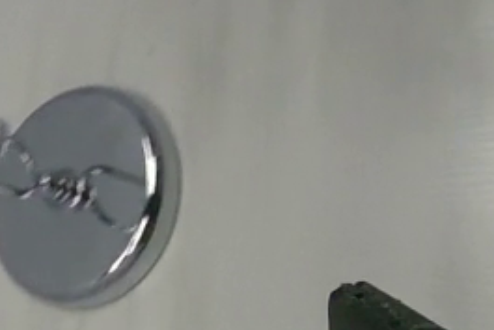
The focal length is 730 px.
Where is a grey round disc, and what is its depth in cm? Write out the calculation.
Position in the image: (71, 258)
Opposite edges: (51, 303), (124, 91)
Apparent span = √((124 - 51)² + (303 - 91)²) = 224 px
True span ≈ 14.3 cm
Distance = focal length × true span / apparent span = 730 × 14.3 / 224 = 46.6 cm
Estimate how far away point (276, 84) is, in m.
0.426
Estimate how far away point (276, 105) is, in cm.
42.4
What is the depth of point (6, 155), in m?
0.513
